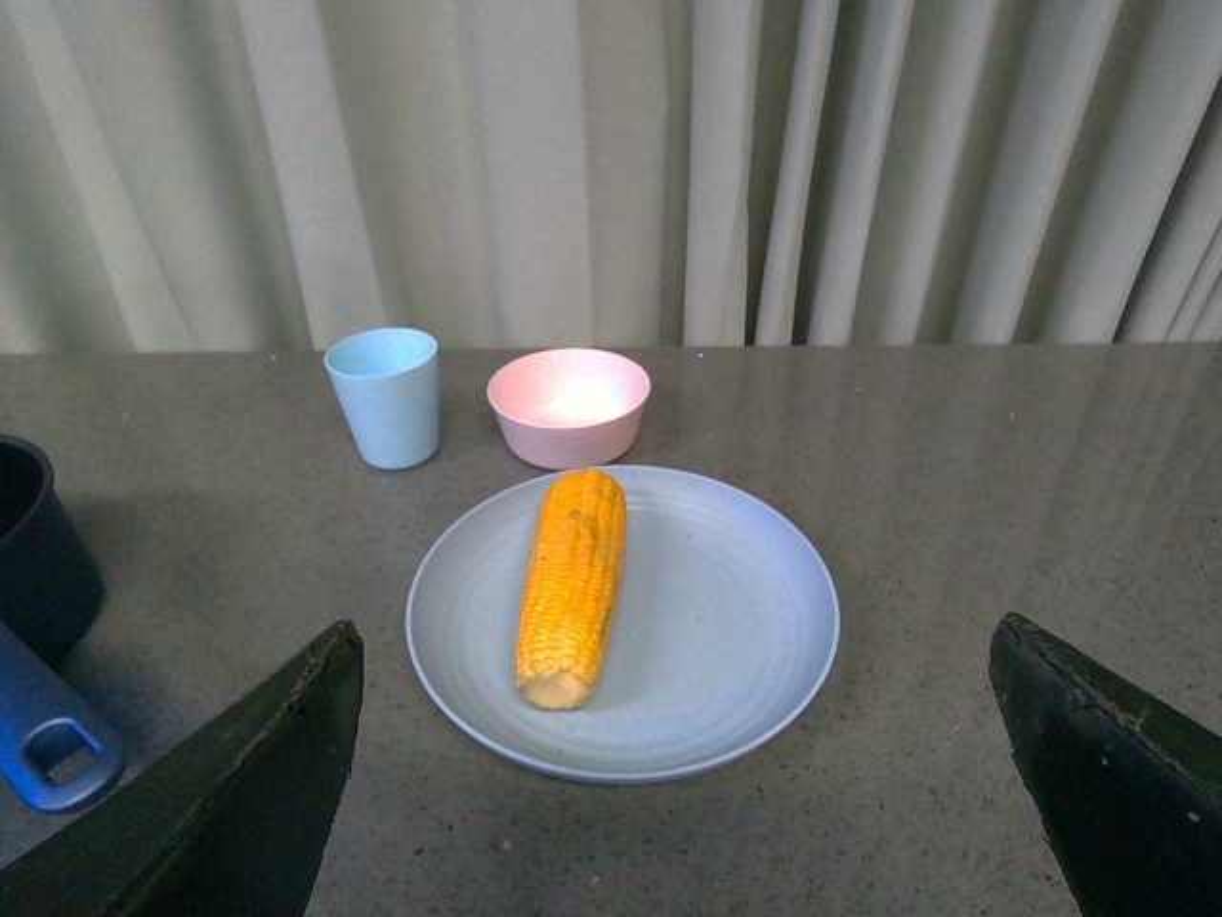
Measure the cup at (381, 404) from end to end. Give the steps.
Physical size ≈ 10.6 cm
Edge pixels: (381, 329), (381, 469)
Size in the image = 469 − 329 = 140 px
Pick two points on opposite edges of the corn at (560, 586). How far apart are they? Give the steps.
Physical size ≈ 4.7 cm
Edge pixels: (525, 580), (615, 596)
Size in the image = √((615 − 525)² + (596 − 580)²) = 91 px
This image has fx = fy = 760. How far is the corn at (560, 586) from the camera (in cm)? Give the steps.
Distance = focal length × physical size ÷ size in the image = 760 × 4.7 ÷ 91 = 39.3 cm
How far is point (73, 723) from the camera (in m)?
0.27
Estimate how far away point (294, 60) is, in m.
0.57
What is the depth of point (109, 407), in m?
0.63
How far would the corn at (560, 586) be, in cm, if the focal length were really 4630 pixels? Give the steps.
Distance = focal length × physical size ÷ size in the image = 4630 × 4.7 ÷ 91 = 239.1 cm
